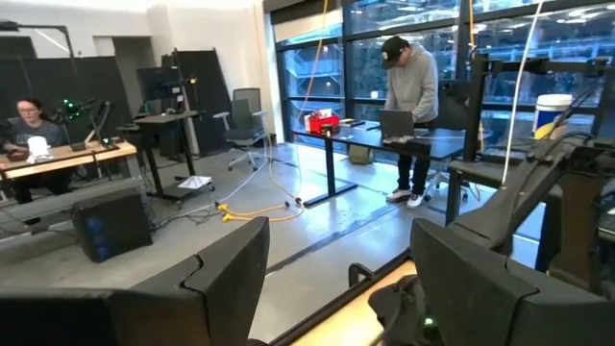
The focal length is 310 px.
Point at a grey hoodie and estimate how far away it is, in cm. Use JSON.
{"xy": [413, 78], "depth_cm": 247.6}
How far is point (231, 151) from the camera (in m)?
5.426
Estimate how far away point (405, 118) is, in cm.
237.3
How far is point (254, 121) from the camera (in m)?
4.768
